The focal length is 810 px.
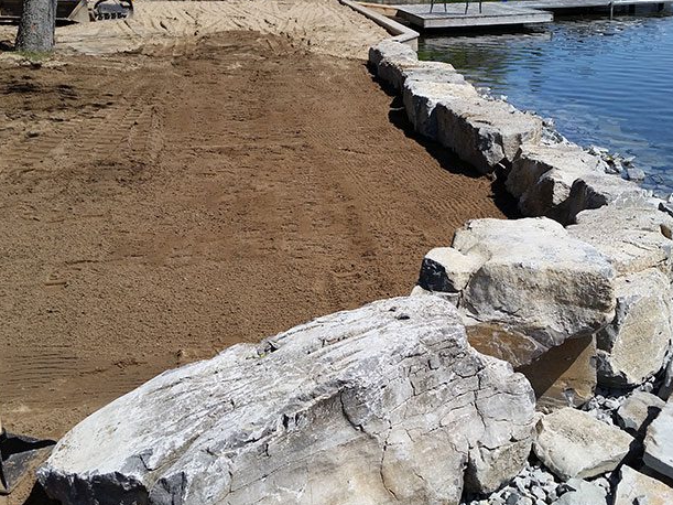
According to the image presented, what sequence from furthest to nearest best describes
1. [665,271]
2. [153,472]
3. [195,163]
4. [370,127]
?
[370,127] → [195,163] → [665,271] → [153,472]

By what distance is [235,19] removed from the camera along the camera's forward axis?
20372 millimetres

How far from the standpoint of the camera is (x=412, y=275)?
5764 mm

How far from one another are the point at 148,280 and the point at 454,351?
2.70 m

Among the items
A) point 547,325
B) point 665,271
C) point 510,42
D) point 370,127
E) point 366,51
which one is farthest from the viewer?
point 510,42

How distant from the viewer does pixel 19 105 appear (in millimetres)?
10089

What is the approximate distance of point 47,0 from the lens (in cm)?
1395

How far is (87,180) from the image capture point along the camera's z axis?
7579 mm

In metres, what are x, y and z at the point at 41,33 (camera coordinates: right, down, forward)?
(-5.01, -3.72, 13.95)

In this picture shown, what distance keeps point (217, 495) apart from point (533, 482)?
1.63 meters

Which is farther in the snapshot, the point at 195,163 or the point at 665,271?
the point at 195,163

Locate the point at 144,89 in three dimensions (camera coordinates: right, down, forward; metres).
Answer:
(-2.66, -2.26, 11.36)

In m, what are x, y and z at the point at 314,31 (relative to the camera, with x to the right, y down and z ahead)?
(-0.49, -4.98, 18.14)

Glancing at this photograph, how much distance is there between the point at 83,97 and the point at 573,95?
8.81 metres

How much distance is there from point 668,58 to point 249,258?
16181mm

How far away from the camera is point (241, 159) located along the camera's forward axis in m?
8.28

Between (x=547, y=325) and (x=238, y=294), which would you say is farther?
(x=238, y=294)

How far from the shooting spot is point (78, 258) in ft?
19.5

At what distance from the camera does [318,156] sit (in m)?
8.47

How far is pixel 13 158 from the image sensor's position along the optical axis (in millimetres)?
8134

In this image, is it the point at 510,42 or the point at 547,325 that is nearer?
the point at 547,325

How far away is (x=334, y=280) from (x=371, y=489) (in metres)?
2.35

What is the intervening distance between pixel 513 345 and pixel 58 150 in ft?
19.5
